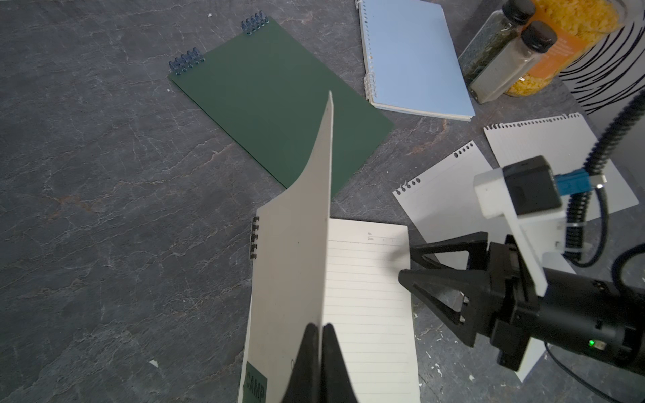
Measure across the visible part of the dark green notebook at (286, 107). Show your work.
Physical size ≈ 26.3 cm
Opposite edges: (219, 46), (355, 170)
Size in pixels = √((355 - 219)² + (170 - 46)²) = 184 px
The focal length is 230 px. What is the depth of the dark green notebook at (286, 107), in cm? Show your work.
Distance = focal length × physical size / size in pixels = 230 × 26.3 / 184 = 32.9 cm
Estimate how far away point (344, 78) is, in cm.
36.0
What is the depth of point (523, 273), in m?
0.184
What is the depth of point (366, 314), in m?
0.251
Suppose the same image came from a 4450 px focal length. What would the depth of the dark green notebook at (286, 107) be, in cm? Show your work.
Distance = focal length × physical size / size in pixels = 4450 × 26.3 / 184 = 636.1 cm
